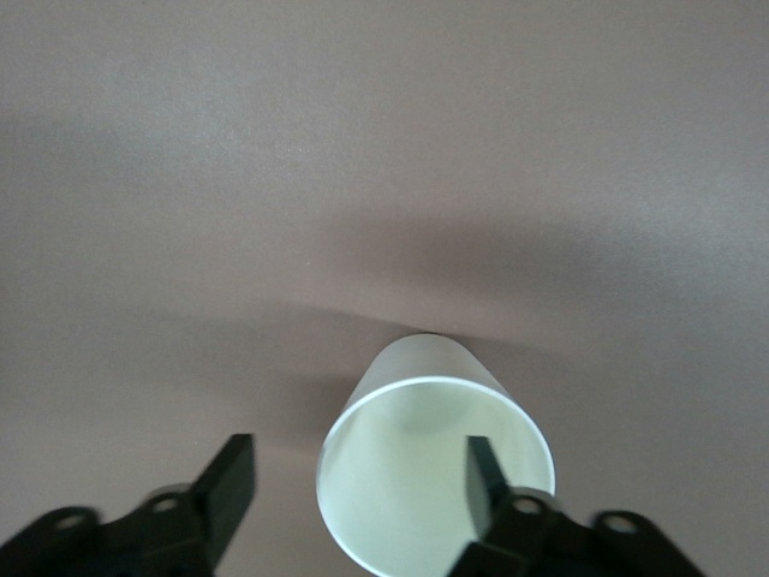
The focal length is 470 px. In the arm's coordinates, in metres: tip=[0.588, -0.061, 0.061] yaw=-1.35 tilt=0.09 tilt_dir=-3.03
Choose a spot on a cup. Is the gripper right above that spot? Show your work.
Cup: pixel (391, 465)
Where the gripper would land: (368, 399)
Gap right in the picture ≈ 0.010 m
Gap up in the picture ≈ -0.022 m
Picture right, in the arm's axes = (cos(yaw), sin(yaw)) = (cos(-1.35), sin(-1.35)) = (0.219, -0.976)
Picture up, in the arm's axes = (-sin(yaw), cos(yaw)) = (0.976, 0.219)
Move = gap right × picture right + gap up × picture up = 0.010 × (0.219, -0.976) + (-0.022) × (0.976, 0.219) = (-0.019, -0.015) m
New position = tip + move = (0.588, -0.061) + (-0.019, -0.015) = (0.569, -0.076) m
Distance to move = √((-0.019)² + (-0.015)²) = 0.024 m
Lined up (within 0.02 m)? 0.024 ≥ 0.02, so no
